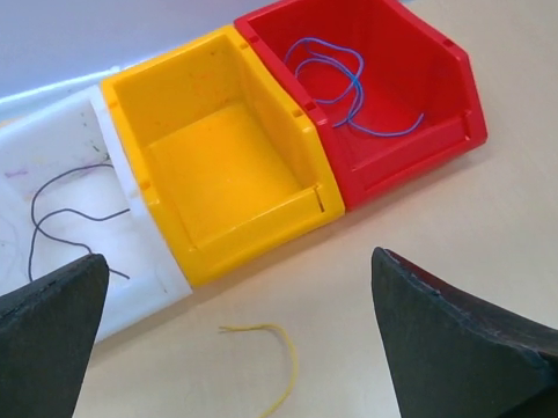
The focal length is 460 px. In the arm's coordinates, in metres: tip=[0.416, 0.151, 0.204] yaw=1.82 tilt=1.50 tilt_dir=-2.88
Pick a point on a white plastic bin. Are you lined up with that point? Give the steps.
White plastic bin: pixel (8, 163)
Going straight down, the gripper lands at: (304, 396)
Error right in the image ~ -0.221 m
Error up in the image ~ 0.175 m
Image right, in the arm's axes = (cos(yaw), sin(yaw)) = (cos(1.82), sin(1.82)) = (-0.247, 0.969)
Image up, in the arm's axes = (-sin(yaw), cos(yaw)) = (-0.969, -0.247)
Move = error right * image right + error up * image up = -0.221 * (-0.247, 0.969) + 0.175 * (-0.969, -0.247) = (-0.115, -0.257) m
New position = tip + move = (0.416, 0.151) + (-0.115, -0.257) = (0.301, -0.106) m
Length of the move = sqrt((-0.115)**2 + (-0.257)**2) = 0.282 m
Lined up (within 0.02 m)? 0.282 >= 0.02, so no
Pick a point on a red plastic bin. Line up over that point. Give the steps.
Red plastic bin: pixel (417, 73)
Going straight down, the gripper lands at: (304, 396)
Error right in the image ~ 0.114 m
Error up in the image ~ 0.225 m
Image right, in the arm's axes = (cos(yaw), sin(yaw)) = (cos(1.82), sin(1.82)) = (-0.247, 0.969)
Image up, in the arm's axes = (-sin(yaw), cos(yaw)) = (-0.969, -0.247)
Move = error right * image right + error up * image up = 0.114 * (-0.247, 0.969) + 0.225 * (-0.969, -0.247) = (-0.246, 0.055) m
New position = tip + move = (0.416, 0.151) + (-0.246, 0.055) = (0.170, 0.206) m
Length of the move = sqrt((-0.246)**2 + 0.055**2) = 0.252 m
Lined up to begin with (within 0.02 m)? 0.252 >= 0.02, so no
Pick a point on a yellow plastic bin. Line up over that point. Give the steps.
Yellow plastic bin: pixel (229, 161)
Going straight down, the gripper lands at: (304, 396)
Error right in the image ~ -0.048 m
Error up in the image ~ 0.192 m
Image right, in the arm's axes = (cos(yaw), sin(yaw)) = (cos(1.82), sin(1.82)) = (-0.247, 0.969)
Image up, in the arm's axes = (-sin(yaw), cos(yaw)) = (-0.969, -0.247)
Move = error right * image right + error up * image up = -0.048 * (-0.247, 0.969) + 0.192 * (-0.969, -0.247) = (-0.174, -0.094) m
New position = tip + move = (0.416, 0.151) + (-0.174, -0.094) = (0.242, 0.057) m
Length of the move = sqrt((-0.174)**2 + (-0.094)**2) = 0.198 m
Lined up to begin with (within 0.02 m)? 0.198 >= 0.02, so no
